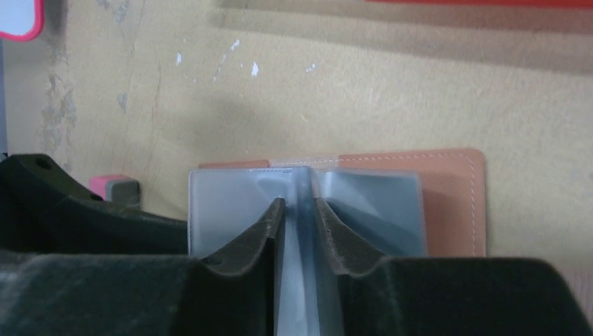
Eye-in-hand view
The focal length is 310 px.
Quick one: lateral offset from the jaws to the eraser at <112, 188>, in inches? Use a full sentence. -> Seen from the wrist camera, the eraser at <112, 188> is offset from the fingertips by 6 in to the left.
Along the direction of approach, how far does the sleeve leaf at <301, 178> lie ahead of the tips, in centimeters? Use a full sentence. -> The axial distance from the jaws to the sleeve leaf at <301, 178> is 1 cm.
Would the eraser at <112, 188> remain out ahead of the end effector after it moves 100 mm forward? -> nope
